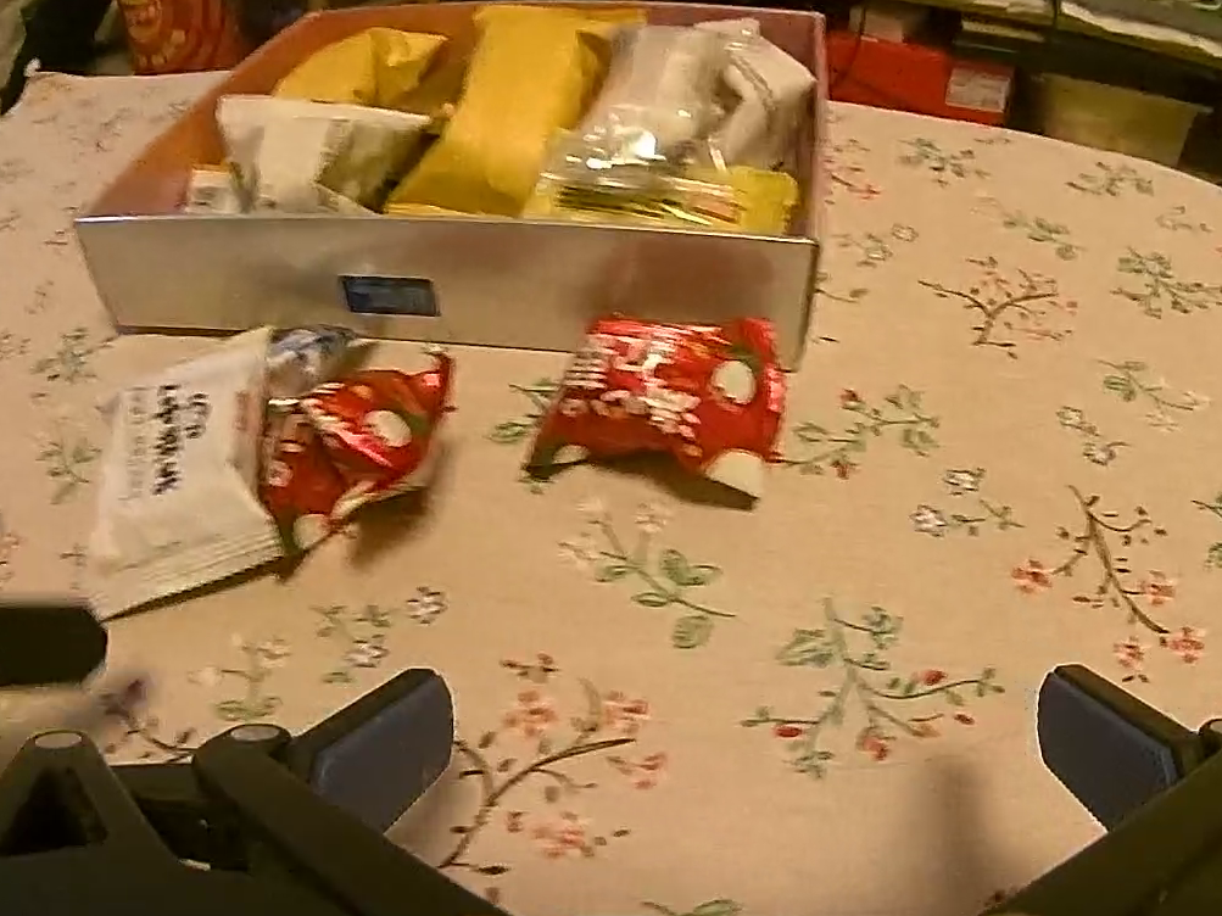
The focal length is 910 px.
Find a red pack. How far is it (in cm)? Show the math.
Position in the image: (701, 397)
Endpoints: (559, 389), (782, 411)
Size in the image = √((782 − 559)² + (411 − 389)²) = 224 px
Actual size ≈ 5.6 cm
Distance = focal length × actual size ÷ size in the image = 910 × 5.6 ÷ 224 = 22.8 cm
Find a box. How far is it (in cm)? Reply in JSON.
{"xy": [457, 281], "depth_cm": 25.0}
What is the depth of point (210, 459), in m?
0.198
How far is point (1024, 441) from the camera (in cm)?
25.3
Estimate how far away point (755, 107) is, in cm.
30.4
